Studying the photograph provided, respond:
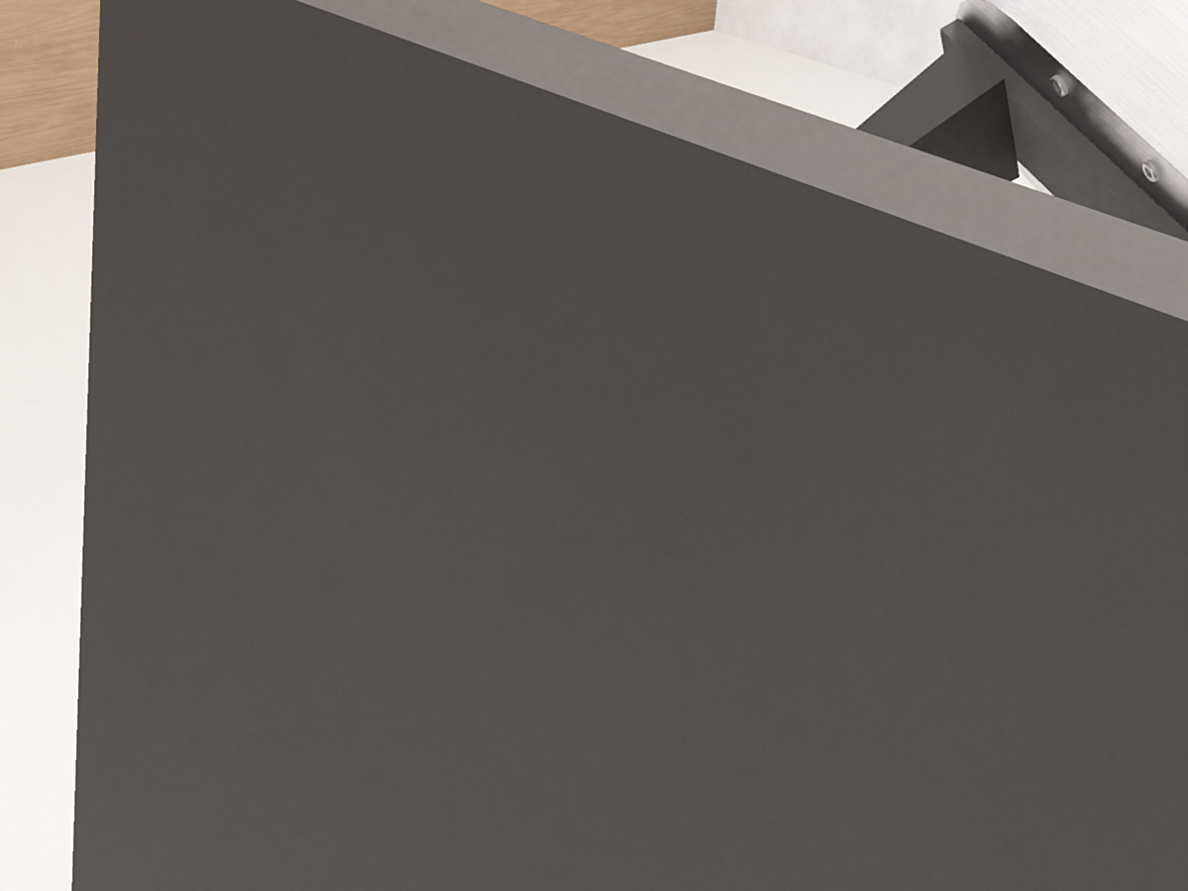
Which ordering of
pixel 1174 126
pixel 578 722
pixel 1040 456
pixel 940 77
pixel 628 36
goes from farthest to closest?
pixel 628 36 > pixel 940 77 > pixel 1174 126 > pixel 578 722 > pixel 1040 456

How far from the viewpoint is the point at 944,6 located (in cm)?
426.0

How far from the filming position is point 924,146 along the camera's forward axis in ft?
2.154

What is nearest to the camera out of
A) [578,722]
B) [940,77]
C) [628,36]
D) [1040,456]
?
[1040,456]

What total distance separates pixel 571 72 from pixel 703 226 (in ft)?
0.097

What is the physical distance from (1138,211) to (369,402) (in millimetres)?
333

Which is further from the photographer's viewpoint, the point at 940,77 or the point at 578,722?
the point at 940,77

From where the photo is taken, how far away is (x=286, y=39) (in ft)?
1.082

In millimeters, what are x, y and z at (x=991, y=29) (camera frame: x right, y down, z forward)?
(91, -96, 663)

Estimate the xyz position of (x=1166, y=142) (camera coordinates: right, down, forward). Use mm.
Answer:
(122, -65, 616)

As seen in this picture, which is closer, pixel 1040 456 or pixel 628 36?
pixel 1040 456

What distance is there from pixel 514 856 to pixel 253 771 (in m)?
0.047

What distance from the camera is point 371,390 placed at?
33.2cm

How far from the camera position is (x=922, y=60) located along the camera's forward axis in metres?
4.309

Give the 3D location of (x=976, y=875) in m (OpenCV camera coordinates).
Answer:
(0.038, 0.042, 0.283)

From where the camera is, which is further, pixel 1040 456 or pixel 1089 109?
pixel 1089 109

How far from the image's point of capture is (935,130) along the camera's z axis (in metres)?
0.655

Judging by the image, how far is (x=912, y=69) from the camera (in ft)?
14.189

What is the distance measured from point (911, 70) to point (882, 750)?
4.106 metres

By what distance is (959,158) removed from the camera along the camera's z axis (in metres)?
0.666

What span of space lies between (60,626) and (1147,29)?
189.1cm

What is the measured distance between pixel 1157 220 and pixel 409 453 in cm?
33.4

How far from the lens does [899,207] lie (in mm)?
276
